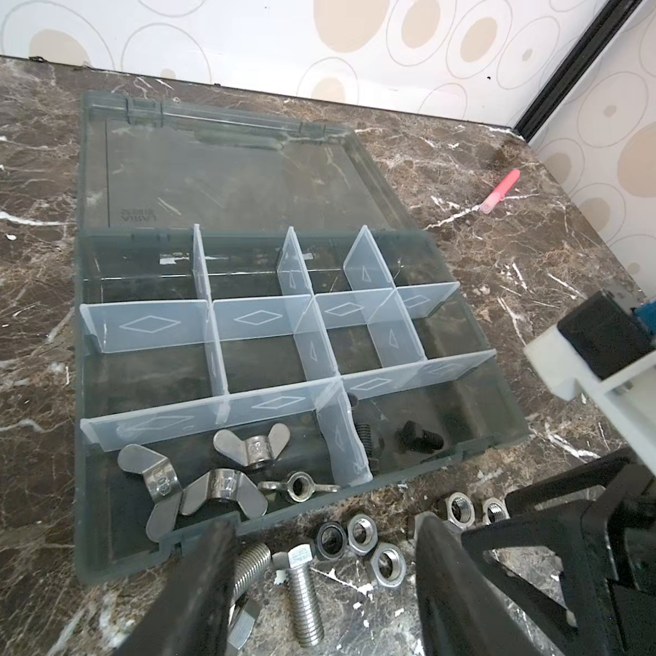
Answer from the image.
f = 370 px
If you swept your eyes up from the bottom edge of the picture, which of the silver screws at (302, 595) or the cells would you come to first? the silver screws
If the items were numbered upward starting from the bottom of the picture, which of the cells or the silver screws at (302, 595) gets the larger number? the cells
